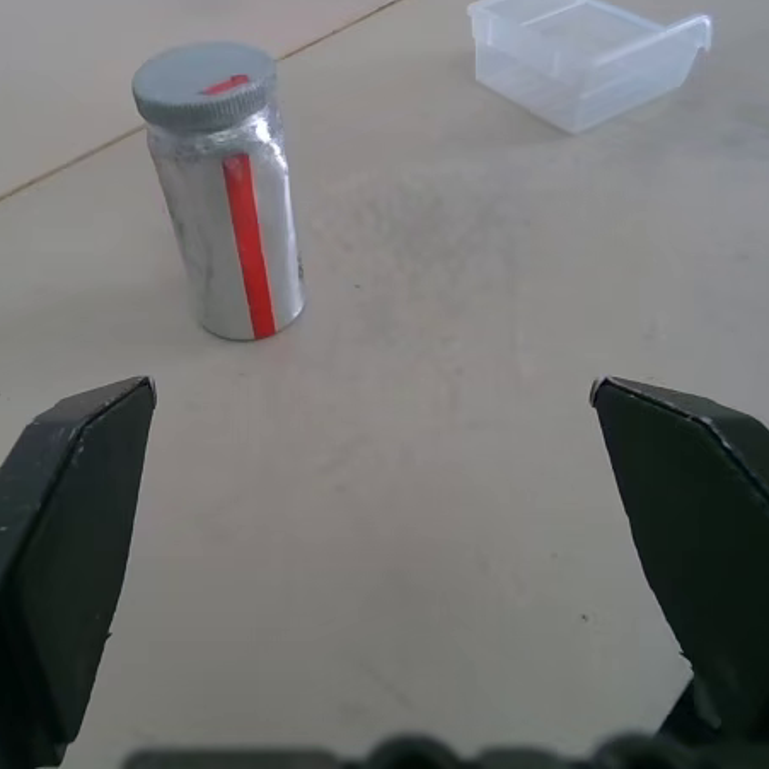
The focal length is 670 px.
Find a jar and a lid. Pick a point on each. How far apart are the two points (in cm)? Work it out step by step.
Jar: pixel (224, 208), depth ≈ 22.9 cm
Lid: pixel (205, 84), depth ≈ 21.2 cm
Difference in the image plane ≈ 3.6 cm
Depth difference = 22.9 - 21.2 = 1.7 cm
Distance = sqrt(difference in the image plane^2 + depth difference^2) = sqrt(3.6^2 + 1.7^2) = 4.0 cm
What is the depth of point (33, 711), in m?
0.07
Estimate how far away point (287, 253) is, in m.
0.25
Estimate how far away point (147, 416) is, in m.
0.10
